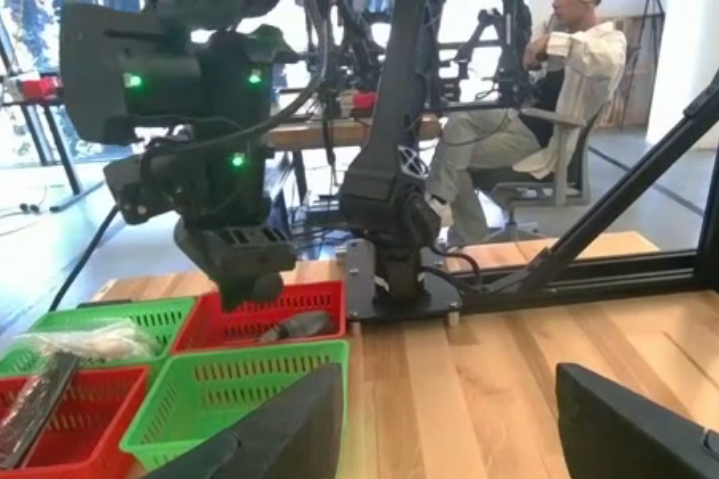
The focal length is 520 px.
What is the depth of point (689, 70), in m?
3.493
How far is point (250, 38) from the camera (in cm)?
34.6
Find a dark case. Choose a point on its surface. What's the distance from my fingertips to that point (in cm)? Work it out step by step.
Where the fingertips would meet: at (458, 381), depth ≈ 11.0 cm
Dark case: at (43, 405), depth ≈ 40.0 cm
Forward = object depth - fingertip depth = 40.0 - 11.0 = 29.0 cm
Right of the fingertips ≈ -29.8 cm
Down from the fingertips ≈ 7.0 cm
Total distance = sqrt(forward^2 + right^2 + down^2) = sqrt(29.0^2 + (-29.8)^2 + 7.0^2) = 42.2 cm
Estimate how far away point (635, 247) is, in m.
0.675
